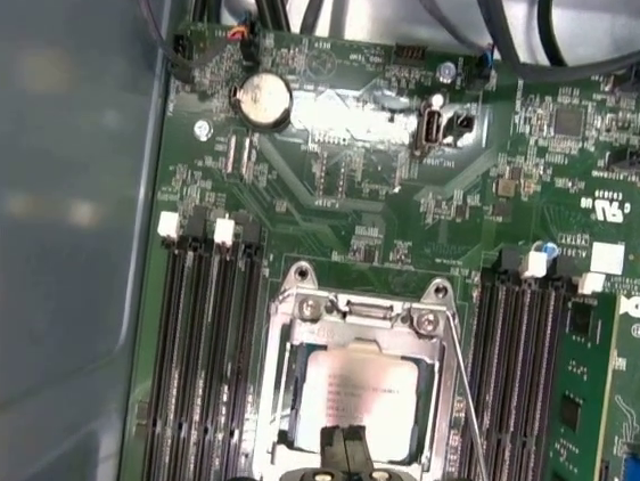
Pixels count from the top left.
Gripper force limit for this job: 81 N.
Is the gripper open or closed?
The gripper looks closed, with its dark fingers together.
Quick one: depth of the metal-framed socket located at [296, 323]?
17.5 cm
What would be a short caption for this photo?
Gripper over a green computer circuit board
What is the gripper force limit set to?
81 N
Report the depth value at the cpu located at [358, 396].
17.1 cm
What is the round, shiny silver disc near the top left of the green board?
A coin cell battery
